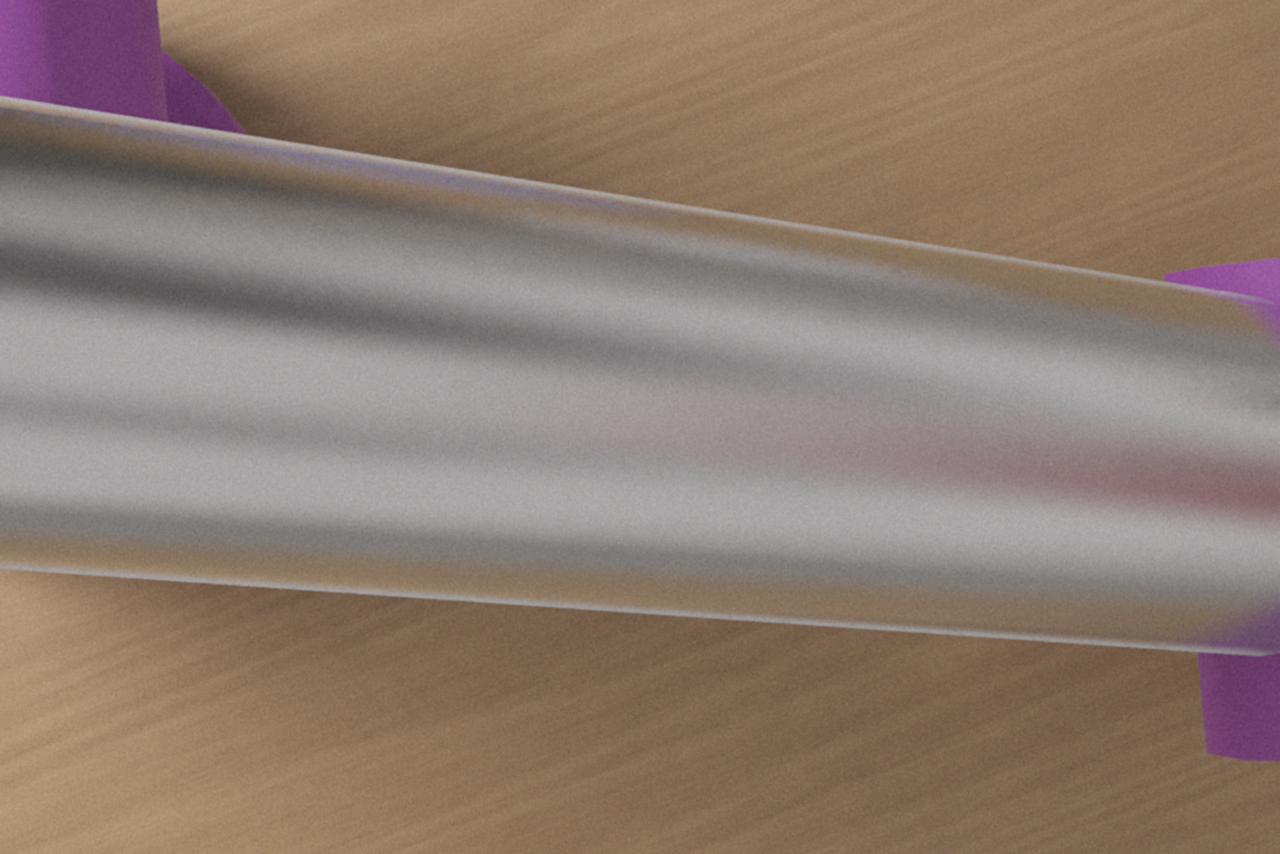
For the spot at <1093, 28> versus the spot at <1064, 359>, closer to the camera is the spot at <1064, 359>.
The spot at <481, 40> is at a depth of 80.0 centimeters.
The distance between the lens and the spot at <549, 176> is 80.0 centimeters.
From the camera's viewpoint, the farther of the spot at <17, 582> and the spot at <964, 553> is the spot at <17, 582>.
